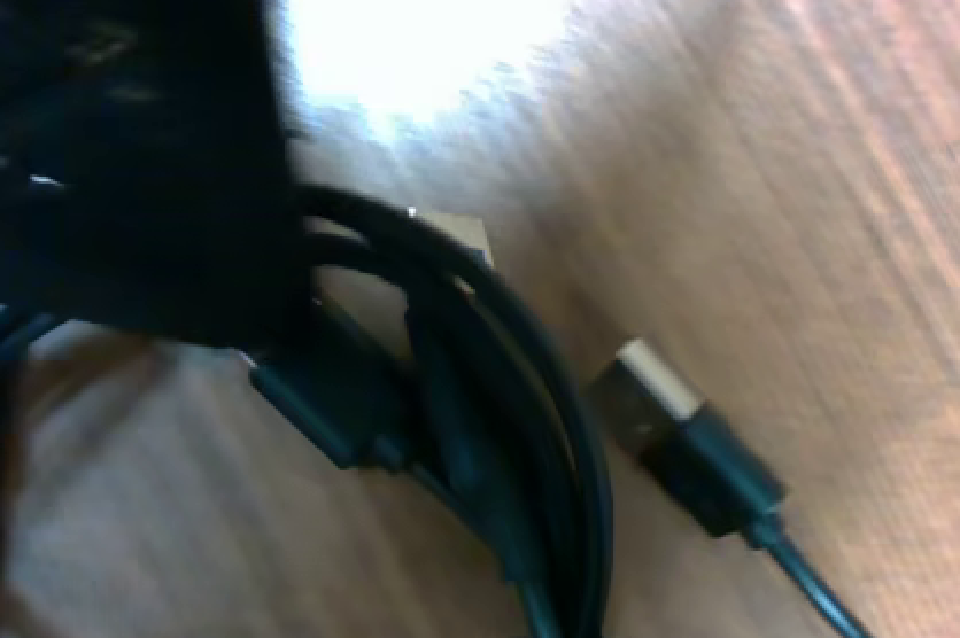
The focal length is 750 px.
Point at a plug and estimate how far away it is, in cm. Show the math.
Position in the image: (657, 416)
Edge pixels: (606, 367), (761, 521)
Size in pixels = sqrt((761 - 606)^2 + (521 - 367)^2) = 218 px
True size: about 3.0 cm
Distance from the camera = focal length * true size / size in pixels = 750 * 3.0 / 218 = 10.3 cm
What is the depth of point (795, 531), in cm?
10.9
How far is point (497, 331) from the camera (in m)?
0.099
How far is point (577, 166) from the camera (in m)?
0.110
